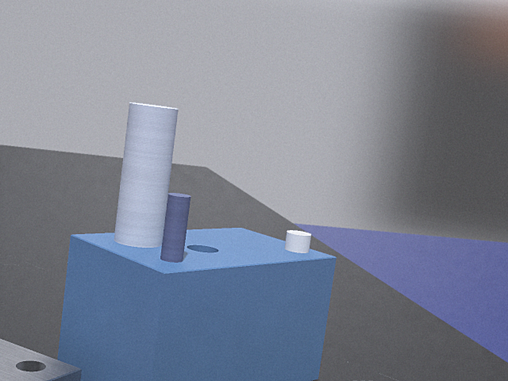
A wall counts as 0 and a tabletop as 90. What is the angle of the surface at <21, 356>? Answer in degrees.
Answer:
90°
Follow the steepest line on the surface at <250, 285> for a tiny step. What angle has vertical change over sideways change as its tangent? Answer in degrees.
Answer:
90°
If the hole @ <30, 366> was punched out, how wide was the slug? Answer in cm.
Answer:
1.2 cm
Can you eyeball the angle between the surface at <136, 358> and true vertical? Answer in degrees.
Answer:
0°
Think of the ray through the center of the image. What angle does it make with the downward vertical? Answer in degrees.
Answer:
83°
